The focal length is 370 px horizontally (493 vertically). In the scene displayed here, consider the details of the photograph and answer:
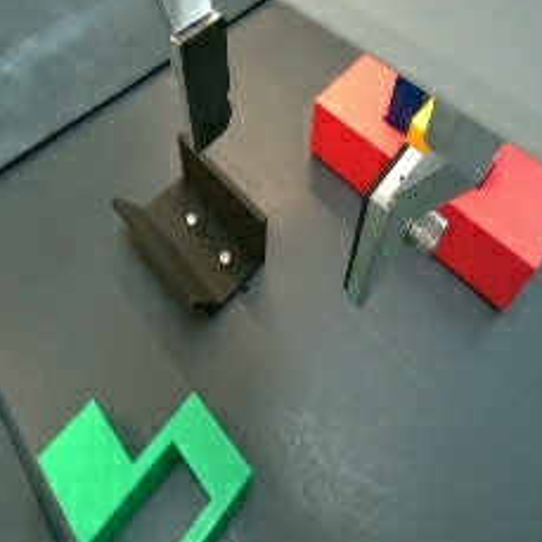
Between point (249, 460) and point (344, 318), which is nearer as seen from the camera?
point (249, 460)

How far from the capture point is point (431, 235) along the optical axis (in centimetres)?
11.8

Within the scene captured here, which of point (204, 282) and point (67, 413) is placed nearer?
point (67, 413)

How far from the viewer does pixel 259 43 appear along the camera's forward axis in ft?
1.715

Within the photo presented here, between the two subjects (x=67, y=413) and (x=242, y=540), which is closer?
(x=242, y=540)

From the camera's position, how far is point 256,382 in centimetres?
30.7

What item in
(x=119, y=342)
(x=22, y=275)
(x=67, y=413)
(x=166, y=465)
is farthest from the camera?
(x=22, y=275)

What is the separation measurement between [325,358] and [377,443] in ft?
0.212

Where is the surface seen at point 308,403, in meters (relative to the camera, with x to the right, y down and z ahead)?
(0.031, 0.081, 0.301)

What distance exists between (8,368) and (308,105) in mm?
384

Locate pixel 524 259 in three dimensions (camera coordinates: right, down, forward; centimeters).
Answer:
(20.4, -0.7, 30.2)

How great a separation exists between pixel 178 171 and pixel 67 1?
0.684ft

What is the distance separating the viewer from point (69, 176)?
1.316 ft

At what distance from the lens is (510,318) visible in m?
0.342

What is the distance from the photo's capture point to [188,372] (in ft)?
1.011

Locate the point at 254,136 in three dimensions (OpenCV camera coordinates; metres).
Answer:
(-0.020, -0.120, 0.438)

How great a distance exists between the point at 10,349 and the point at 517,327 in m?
0.450

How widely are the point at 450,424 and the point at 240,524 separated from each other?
175mm

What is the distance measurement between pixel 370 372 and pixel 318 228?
0.402 ft

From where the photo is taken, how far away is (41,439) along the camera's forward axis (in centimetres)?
28.0

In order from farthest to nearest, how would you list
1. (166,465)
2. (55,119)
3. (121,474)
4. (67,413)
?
(55,119), (67,413), (166,465), (121,474)

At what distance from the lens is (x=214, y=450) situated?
252 millimetres

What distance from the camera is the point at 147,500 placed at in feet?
0.869
